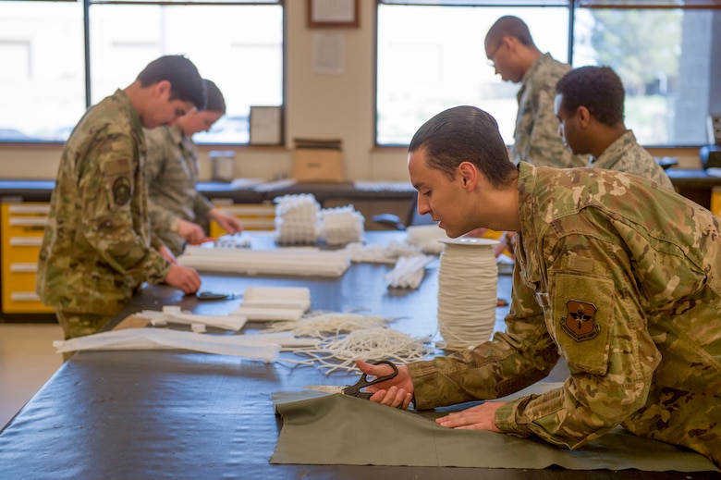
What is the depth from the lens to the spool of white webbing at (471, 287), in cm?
207.6
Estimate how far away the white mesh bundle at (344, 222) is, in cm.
380.5
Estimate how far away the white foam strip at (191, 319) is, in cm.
232.0
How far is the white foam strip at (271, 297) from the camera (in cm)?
255.7
